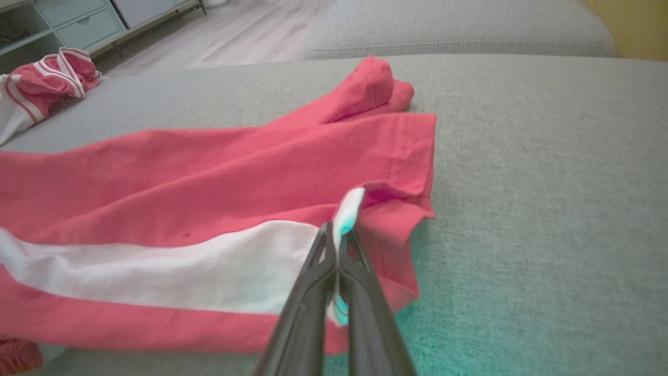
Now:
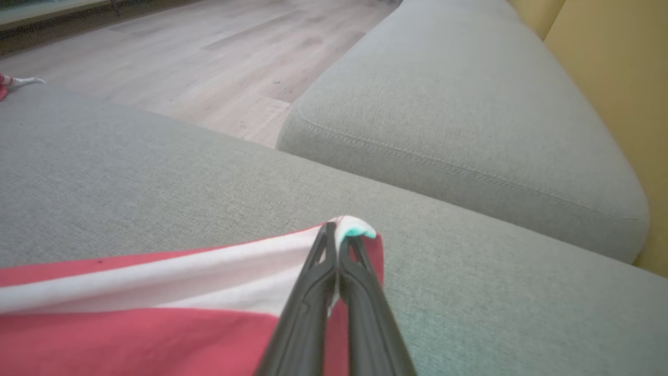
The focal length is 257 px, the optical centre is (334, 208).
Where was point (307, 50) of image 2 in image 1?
[295, 36]
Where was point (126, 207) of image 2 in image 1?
[227, 83]
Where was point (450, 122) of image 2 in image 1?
[429, 16]
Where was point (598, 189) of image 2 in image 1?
[560, 28]
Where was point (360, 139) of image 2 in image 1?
[363, 47]
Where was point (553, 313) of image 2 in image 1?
[513, 63]
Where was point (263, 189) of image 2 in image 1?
[306, 63]
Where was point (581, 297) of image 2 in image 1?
[535, 58]
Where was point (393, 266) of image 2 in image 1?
[402, 65]
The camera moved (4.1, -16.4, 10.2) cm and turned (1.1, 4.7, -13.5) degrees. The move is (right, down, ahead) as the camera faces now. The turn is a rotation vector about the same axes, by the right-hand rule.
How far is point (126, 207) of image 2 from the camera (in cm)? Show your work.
In image 1: (227, 83)
Lens distortion: small
With the camera's turn undone = (227, 83) rotated by (-1.1, -4.7, 13.5) degrees = (236, 61)
Disparity in y = 61 - 207 = -146 px
Pixels from centre = 61 - 208 = -147 px
Depth = (focal length × move down - pixels from centre × move ahead) / disparity = (257 × (-16.4) - (-147) × 10.2) / (-146) = (-4214.8 - (-1499.4)) / (-146) = -2715.4 / (-146) = 18.6 cm
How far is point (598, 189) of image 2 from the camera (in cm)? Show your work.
In image 1: (560, 28)
Lens distortion: too large to triangulate
Estimated depth ≈ 31.4 cm
